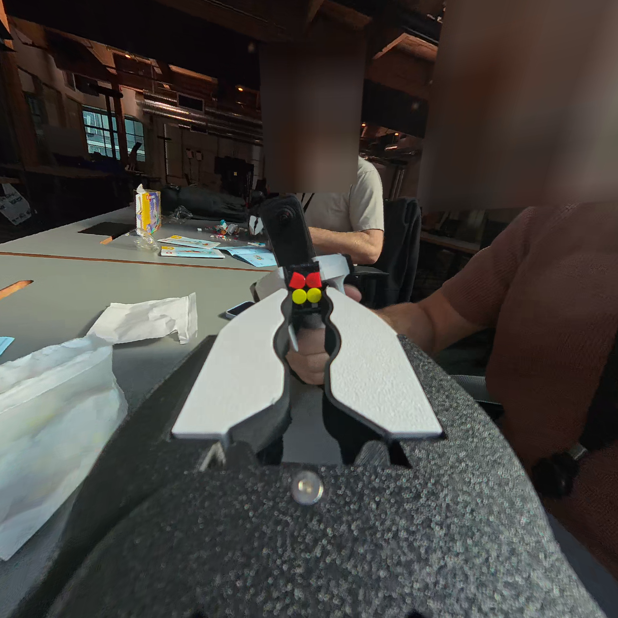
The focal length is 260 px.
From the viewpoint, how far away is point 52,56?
4468mm

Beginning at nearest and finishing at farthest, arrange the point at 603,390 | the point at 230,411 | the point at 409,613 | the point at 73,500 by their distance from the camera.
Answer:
the point at 409,613 → the point at 230,411 → the point at 73,500 → the point at 603,390

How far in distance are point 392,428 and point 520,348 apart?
1.032 feet

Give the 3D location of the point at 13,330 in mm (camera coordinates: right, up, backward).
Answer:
(-377, -27, -331)

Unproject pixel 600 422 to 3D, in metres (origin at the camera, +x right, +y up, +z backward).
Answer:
(0.244, -0.095, -0.216)

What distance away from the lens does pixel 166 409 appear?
0.226ft

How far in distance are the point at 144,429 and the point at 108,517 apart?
18 millimetres

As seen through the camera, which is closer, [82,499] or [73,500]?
[82,499]

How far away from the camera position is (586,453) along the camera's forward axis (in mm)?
225

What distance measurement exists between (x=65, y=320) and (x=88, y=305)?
5.5 centimetres

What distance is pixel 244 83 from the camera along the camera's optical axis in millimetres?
3982

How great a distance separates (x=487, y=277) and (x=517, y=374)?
0.138 m

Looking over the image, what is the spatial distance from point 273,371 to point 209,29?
18.023ft

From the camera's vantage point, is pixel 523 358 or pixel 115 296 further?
pixel 115 296

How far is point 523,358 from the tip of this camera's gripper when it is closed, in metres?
0.285

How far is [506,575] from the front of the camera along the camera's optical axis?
40 mm

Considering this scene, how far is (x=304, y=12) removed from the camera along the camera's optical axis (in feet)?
12.081

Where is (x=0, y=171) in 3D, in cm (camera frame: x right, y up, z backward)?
(-345.5, 154.0, -290.1)

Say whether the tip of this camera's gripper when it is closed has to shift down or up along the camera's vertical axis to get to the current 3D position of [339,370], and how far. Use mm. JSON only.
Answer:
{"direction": "down", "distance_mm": 28}

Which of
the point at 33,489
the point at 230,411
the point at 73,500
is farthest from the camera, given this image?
the point at 73,500

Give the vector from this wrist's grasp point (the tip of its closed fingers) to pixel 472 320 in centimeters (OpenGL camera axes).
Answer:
(24.7, -2.7, -24.6)

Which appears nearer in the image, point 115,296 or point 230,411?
point 230,411

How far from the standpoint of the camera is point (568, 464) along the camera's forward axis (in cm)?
23.3

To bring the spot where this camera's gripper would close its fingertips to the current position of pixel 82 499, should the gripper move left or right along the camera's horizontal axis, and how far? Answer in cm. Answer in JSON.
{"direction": "left", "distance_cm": 4.5}

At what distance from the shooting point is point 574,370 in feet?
0.786

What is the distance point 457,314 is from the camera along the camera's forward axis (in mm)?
400

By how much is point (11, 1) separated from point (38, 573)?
5.872 meters
